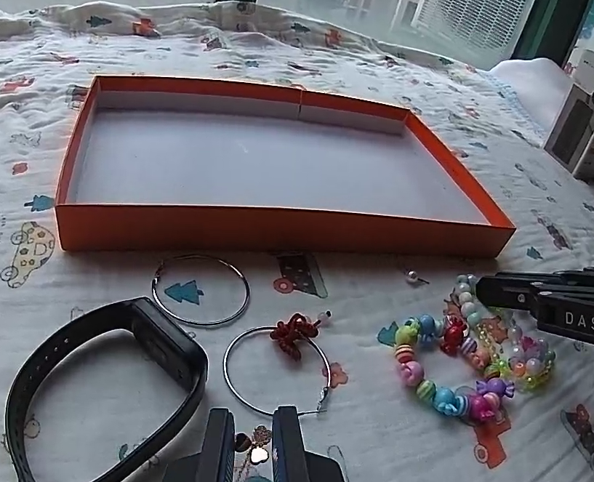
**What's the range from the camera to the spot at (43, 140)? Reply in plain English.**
It's about 29.8 cm away.

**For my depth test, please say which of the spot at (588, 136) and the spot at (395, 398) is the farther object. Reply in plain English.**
The spot at (588, 136) is more distant.

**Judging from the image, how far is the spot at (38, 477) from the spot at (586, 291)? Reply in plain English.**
25.5 cm

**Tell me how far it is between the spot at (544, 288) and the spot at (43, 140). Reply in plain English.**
The distance is about 35.0 cm.

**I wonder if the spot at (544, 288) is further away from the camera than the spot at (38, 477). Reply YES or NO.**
YES

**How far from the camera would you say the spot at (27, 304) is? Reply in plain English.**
It's about 18.6 cm away.

